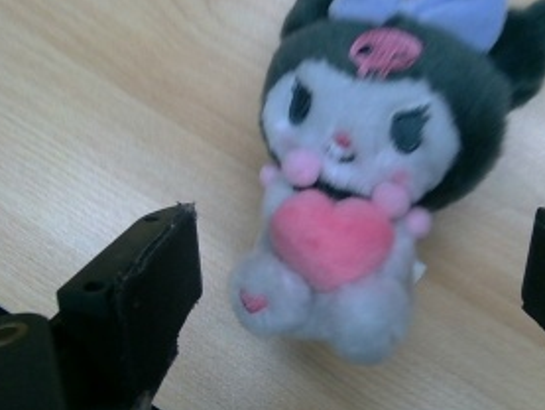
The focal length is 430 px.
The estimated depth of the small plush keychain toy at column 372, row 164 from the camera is 109 millimetres.
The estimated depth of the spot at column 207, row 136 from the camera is 166 millimetres.
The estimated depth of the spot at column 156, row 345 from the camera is 79 millimetres.
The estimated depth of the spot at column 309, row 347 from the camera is 155 millimetres.
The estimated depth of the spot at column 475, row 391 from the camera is 145 millimetres.
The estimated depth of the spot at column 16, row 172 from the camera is 176 millimetres.
